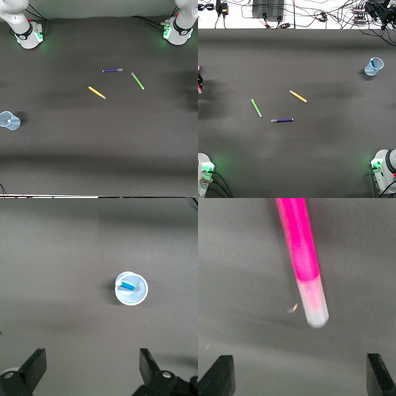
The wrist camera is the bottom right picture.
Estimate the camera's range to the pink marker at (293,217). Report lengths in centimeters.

14.8 cm.

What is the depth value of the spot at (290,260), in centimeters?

17.8 cm.

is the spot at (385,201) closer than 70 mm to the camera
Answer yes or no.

No.

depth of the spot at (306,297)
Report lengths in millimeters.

179 mm.

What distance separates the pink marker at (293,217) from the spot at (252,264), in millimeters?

49 mm.

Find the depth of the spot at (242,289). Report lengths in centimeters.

19.4 cm.

